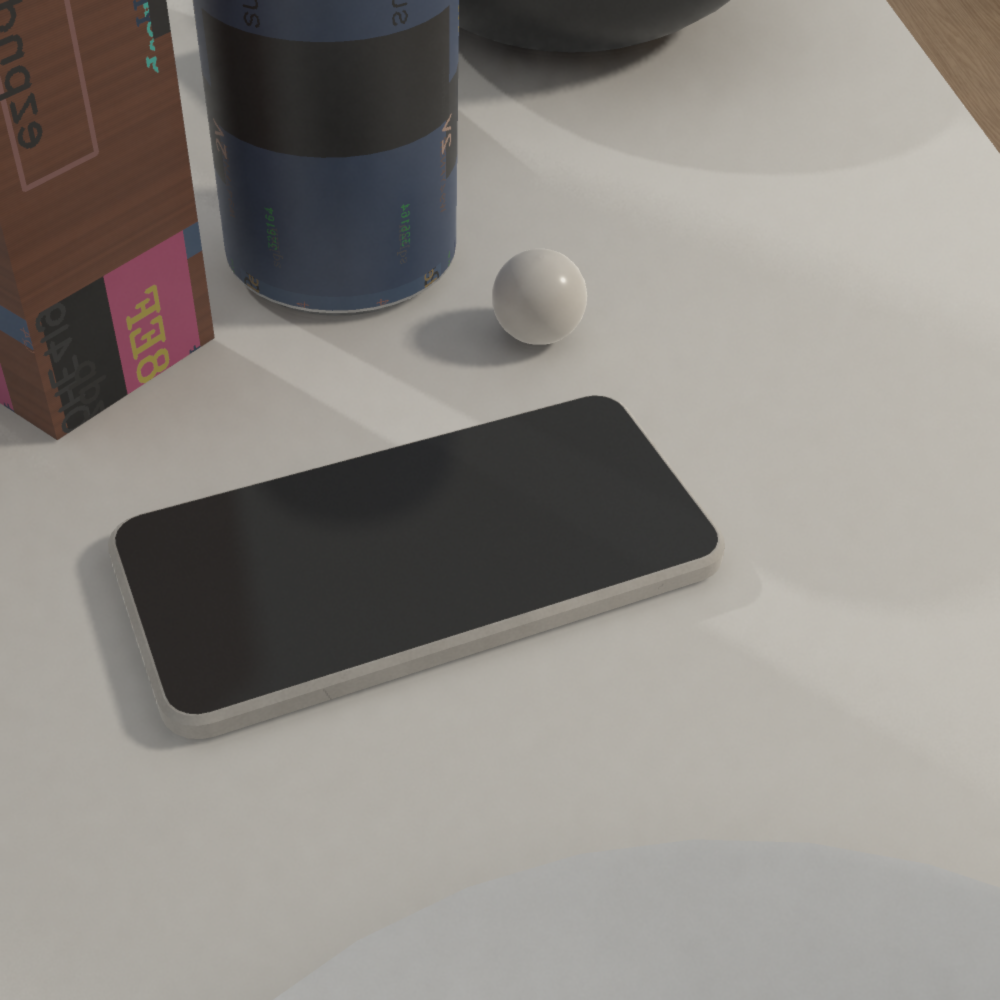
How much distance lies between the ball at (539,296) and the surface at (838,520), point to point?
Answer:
That's roughly 4.2 in.
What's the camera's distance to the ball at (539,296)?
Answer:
Estimated at 15.5 in.
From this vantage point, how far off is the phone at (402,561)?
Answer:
It's 13.3 in away.
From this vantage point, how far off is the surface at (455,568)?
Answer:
Its depth is about 13.3 in.
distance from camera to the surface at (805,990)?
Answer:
Roughly 10.2 in.
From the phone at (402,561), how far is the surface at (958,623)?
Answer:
That's roughly 5.5 in.
